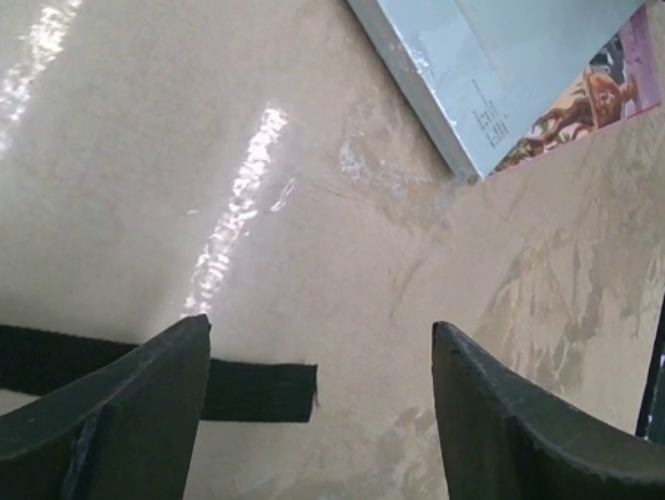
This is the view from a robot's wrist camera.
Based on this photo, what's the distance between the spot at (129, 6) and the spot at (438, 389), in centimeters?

17.8cm

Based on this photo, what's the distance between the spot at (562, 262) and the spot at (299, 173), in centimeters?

18.9cm

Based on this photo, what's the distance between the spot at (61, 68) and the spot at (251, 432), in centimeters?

15.9cm

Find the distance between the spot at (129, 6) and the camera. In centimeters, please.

21.4cm

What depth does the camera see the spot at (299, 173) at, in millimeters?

254mm

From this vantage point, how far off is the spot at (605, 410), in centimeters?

37.7cm

